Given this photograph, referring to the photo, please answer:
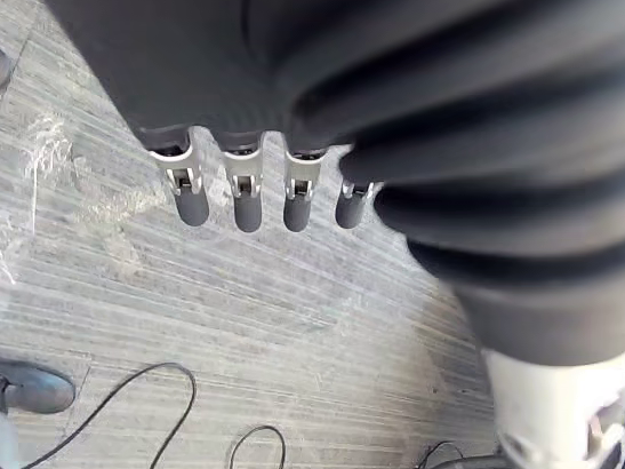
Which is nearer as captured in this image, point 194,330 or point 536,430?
point 536,430

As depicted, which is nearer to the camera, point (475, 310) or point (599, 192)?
point (599, 192)

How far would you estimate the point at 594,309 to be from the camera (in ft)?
0.204

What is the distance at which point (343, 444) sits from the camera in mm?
1004

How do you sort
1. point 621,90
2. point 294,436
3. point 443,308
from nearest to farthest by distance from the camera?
point 621,90, point 294,436, point 443,308

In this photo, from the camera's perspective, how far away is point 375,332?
0.990m

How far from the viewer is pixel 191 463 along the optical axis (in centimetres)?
72.7

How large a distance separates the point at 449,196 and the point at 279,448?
3.180 ft

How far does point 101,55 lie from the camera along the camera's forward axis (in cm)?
6.7

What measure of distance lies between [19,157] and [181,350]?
41.5 centimetres

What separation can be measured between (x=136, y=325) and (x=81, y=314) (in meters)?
0.089

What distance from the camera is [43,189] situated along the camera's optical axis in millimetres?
503

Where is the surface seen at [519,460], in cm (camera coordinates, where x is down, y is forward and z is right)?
(5.6, 8.7, 5.1)

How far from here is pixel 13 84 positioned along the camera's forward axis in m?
0.462

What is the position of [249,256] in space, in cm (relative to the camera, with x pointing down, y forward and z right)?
(4.6, 71.4, -13.0)

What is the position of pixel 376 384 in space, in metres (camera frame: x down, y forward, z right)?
(0.446, 1.038, 0.190)

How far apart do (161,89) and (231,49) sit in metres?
0.022

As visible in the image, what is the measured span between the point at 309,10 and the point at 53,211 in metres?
0.606

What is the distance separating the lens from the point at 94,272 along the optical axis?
1.836ft

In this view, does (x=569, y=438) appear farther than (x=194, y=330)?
No

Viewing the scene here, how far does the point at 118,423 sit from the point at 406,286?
0.773m

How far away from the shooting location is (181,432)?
699mm

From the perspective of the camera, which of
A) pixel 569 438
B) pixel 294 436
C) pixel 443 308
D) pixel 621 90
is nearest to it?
pixel 621 90
